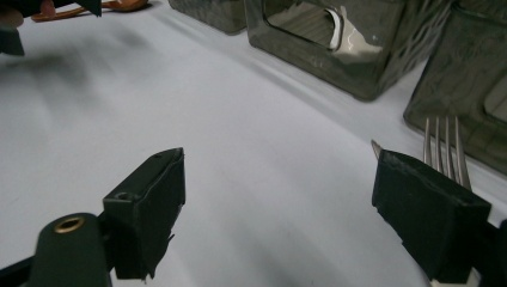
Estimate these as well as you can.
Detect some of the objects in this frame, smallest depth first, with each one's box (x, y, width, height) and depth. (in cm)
- gray translucent plastic bin: [404, 0, 103, 175], 13.5 cm
- metal fork: [423, 117, 56, 170], 15.3 cm
- gray translucent plastic bin: [245, 0, 205, 100], 17.6 cm

